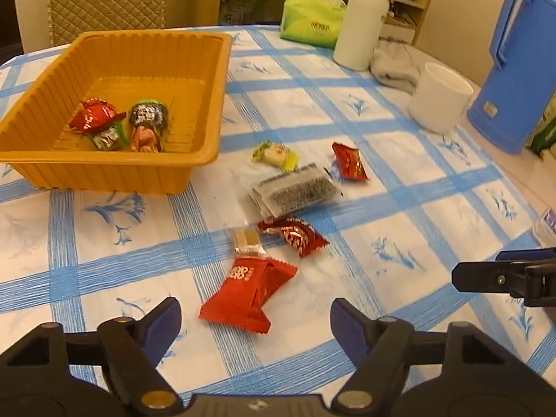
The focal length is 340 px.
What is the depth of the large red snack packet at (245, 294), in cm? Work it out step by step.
Actual size ≈ 5.4 cm
Opposite edges: (231, 325), (264, 257)
Size in the image = √((264 - 231)² + (325 - 257)²) = 76 px
Depth = focal length × actual size / size in the image = 340 × 5.4 / 76 = 24.2 cm
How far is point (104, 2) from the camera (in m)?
0.87
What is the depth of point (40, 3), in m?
0.89
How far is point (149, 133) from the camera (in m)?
0.30
